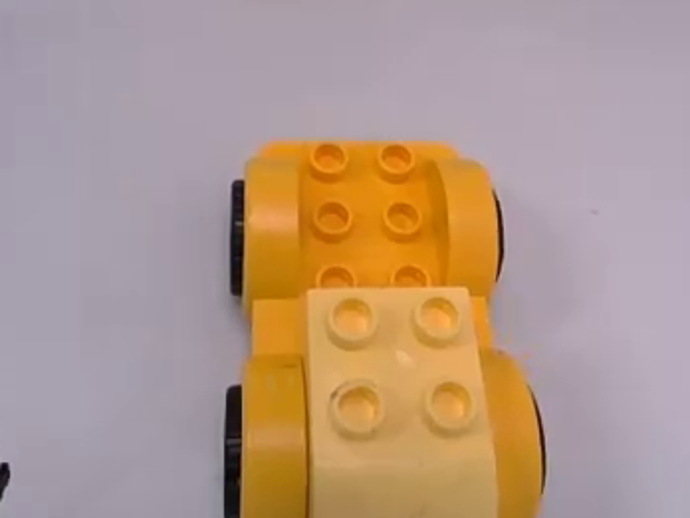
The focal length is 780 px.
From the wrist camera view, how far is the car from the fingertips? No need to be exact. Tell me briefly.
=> Around 9cm to the car.
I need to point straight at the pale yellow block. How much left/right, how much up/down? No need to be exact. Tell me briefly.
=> 1cm to the right and 3cm down, roughly.
